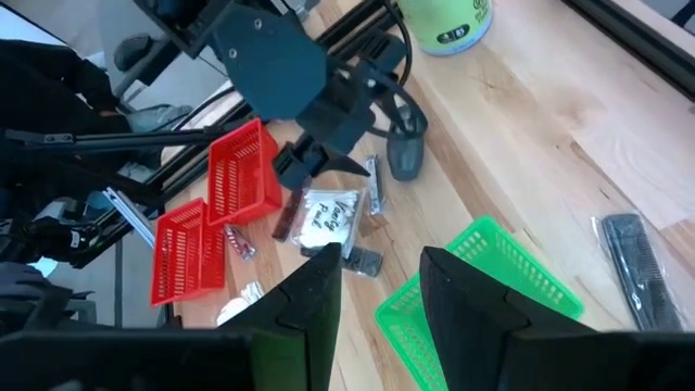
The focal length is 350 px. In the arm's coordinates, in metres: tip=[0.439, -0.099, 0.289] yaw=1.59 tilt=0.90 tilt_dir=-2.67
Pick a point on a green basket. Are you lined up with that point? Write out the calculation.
Green basket: at (483, 246)
Spot straight below the gripper: (504, 324)
Offset right in the image ≈ -0.006 m
Offset up in the image ≈ 0.076 m
Image right, in the arm's axes = (cos(yaw), sin(yaw)) = (cos(1.59), sin(1.59)) = (-0.019, 1.000)
Image up, in the arm's axes = (-sin(yaw), cos(yaw)) = (-1.000, -0.019)
Move = offset right * image right + offset up * image up = -0.006 * (-0.019, 1.000) + 0.076 * (-1.000, -0.019) = (-0.076, -0.007) m
Goal = tip + move = (0.439, -0.099) + (-0.076, -0.007) = (0.363, -0.106) m
Length of the move = sqrt((-0.076)^2 + (-0.007)^2) = 0.076 m
Lined up (within 0.02 m)? 0.076 >= 0.02, so no
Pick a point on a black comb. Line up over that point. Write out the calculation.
Black comb: at (653, 307)
Spot straight below the gripper: (504, 324)
Offset right in the image ≈ 0.119 m
Offset up in the image ≈ 0.009 m
Image right, in the arm's axes = (cos(yaw), sin(yaw)) = (cos(1.59), sin(1.59)) = (-0.019, 1.000)
Image up, in the arm's axes = (-sin(yaw), cos(yaw)) = (-1.000, -0.019)
Move = offset right * image right + offset up * image up = 0.119 * (-0.019, 1.000) + 0.009 * (-1.000, -0.019) = (-0.011, 0.119) m
Goal = tip + move = (0.439, -0.099) + (-0.011, 0.119) = (0.428, 0.020) m
Length of the move = sqrt((-0.011)^2 + 0.119^2) = 0.120 m
Lined up before the move (within 0.02 m)? 0.120 >= 0.02, so no
